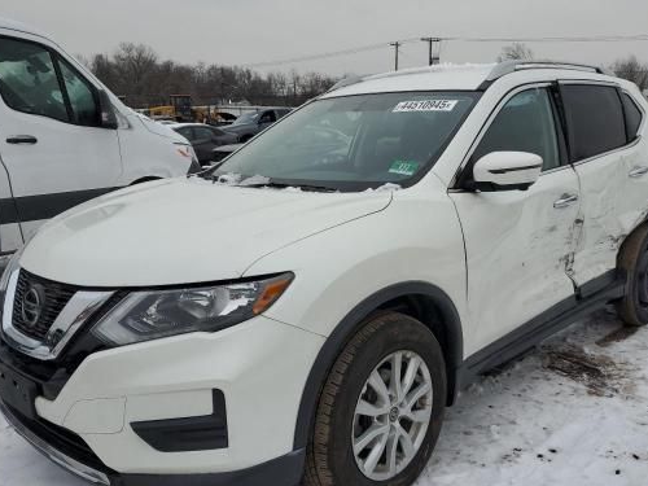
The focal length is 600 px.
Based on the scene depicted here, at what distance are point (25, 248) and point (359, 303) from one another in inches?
57.8

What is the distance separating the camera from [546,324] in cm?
317

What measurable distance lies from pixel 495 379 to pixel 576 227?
100cm

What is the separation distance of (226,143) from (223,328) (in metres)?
16.5

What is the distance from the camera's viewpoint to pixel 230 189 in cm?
283

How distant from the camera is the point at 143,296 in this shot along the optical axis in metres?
1.93

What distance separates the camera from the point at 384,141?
2970 mm

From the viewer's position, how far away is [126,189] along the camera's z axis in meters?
3.33

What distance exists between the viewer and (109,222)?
2487 millimetres

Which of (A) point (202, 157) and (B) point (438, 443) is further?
(A) point (202, 157)

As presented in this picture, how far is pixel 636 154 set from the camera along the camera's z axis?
3.89 meters

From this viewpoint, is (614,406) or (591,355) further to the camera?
(591,355)

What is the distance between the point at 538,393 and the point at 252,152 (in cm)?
214

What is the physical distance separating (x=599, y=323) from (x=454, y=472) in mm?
2385

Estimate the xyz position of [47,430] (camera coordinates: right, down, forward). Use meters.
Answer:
(-0.96, 0.66, 2.13)

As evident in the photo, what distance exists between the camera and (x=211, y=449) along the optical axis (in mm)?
1900

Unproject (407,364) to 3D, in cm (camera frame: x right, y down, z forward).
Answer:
(33, 49, 238)

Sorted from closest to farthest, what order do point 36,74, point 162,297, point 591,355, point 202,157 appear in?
point 162,297, point 591,355, point 36,74, point 202,157

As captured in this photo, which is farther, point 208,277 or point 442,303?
point 442,303

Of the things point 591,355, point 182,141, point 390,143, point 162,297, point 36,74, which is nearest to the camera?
point 162,297

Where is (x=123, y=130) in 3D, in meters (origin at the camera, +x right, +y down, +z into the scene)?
(-1.88, -1.06, 5.82)

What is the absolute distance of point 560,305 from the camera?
10.7ft

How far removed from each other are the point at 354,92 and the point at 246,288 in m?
2.00
